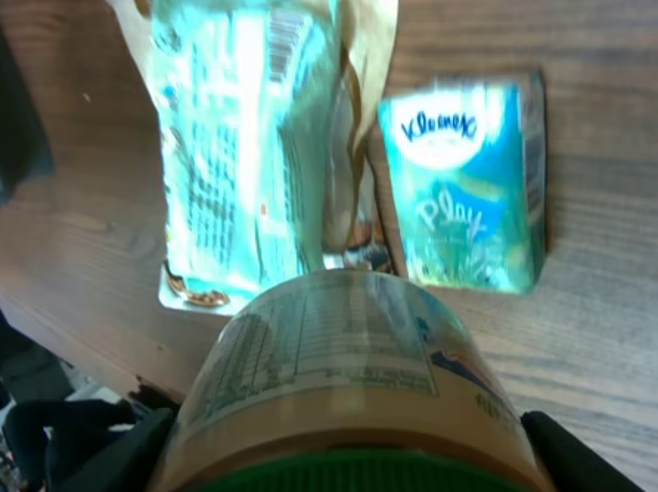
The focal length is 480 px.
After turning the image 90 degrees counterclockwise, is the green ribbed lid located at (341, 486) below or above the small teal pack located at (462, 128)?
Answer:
below
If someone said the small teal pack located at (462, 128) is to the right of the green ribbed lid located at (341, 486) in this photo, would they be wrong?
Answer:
no
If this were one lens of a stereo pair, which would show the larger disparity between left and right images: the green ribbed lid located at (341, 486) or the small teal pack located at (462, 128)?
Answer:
the green ribbed lid
